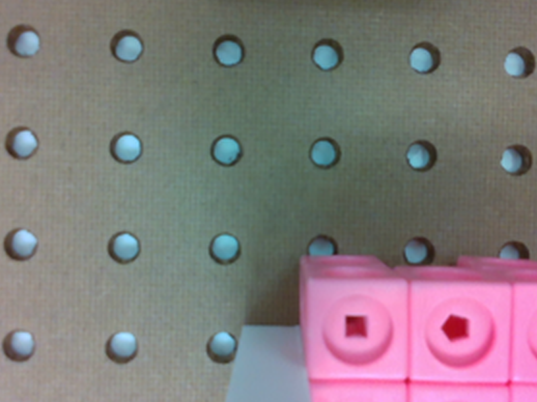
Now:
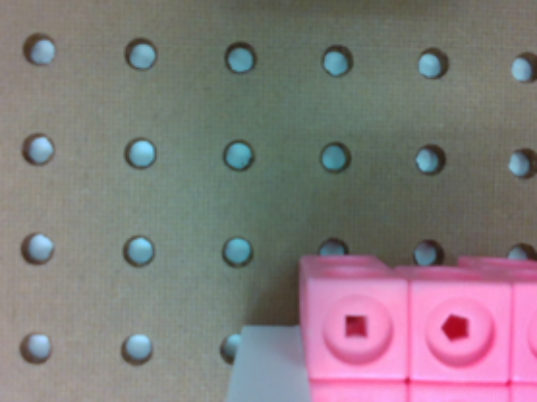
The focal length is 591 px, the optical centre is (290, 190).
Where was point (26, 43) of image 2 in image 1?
[10, 35]
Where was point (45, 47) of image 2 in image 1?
[29, 39]
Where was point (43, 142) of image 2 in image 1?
[27, 135]
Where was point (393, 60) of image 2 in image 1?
[384, 54]
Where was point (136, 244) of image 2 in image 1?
[121, 240]
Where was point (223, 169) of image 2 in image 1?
[210, 164]
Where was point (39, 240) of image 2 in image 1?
[23, 236]
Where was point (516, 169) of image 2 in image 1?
[508, 165]
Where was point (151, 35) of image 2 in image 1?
[137, 27]
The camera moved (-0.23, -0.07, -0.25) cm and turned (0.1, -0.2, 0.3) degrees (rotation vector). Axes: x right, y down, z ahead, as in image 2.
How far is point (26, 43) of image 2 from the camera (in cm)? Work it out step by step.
Match in image 1: (10, 35)
Lens distortion: small
Without the rotation = (10, 35) rotated by (-0.1, 0.2, -0.3) degrees = (12, 38)
Disparity in x = 12 - 26 = -14 px
Pixels from centre = 12 - 290 = -278 px
Depth = (focal length * move right - pixels from centre * move ahead) / disparity = (591 * (-0.23) - (-278) * (-0.25)) / (-14) = (-135.93 - 69.5) / (-14) = -205.43 / (-14) = 14.7 cm
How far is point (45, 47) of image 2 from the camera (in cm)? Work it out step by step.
Match in image 1: (29, 39)
Lens distortion: small
Without the rotation = (29, 39) rotated by (-0.1, 0.2, -0.3) degrees = (31, 42)
Disparity in x = 31 - 45 = -14 px
Pixels from centre = 31 - 290 = -259 px
Depth = (focal length * move right - pixels from centre * move ahead) / disparity = (591 * (-0.23) - (-259) * (-0.25)) / (-14) = (-135.93 - 64.75) / (-14) = -200.68 / (-14) = 14.3 cm
